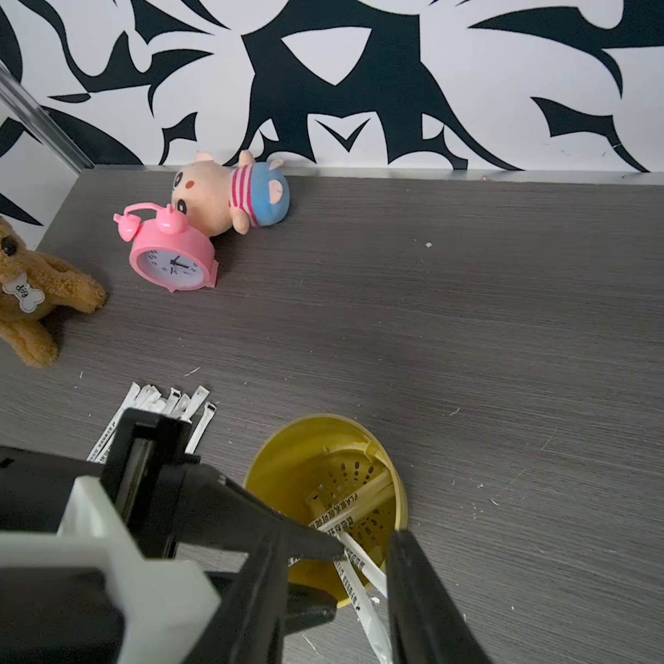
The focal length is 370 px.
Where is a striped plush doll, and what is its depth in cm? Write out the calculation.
Location: (223, 197)
Edge pixels: (172, 196), (288, 190)
Size in pixels = √((288 − 172)² + (196 − 190)²) = 116 px
Actual size ≈ 16.0 cm
Depth = focal length × actual size / size in pixels = 370 × 16.0 / 116 = 51.0 cm
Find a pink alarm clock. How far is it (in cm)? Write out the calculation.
Location: (171, 254)
Edge pixels: (152, 203), (185, 290)
Size in pixels = √((185 − 152)² + (290 − 203)²) = 93 px
Actual size ≈ 12.1 cm
Depth = focal length × actual size / size in pixels = 370 × 12.1 / 93 = 48.1 cm
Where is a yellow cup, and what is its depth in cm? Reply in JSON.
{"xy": [323, 455], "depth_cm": 30.1}
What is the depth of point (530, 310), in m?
0.429
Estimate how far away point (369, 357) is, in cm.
45.3
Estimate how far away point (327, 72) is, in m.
0.478
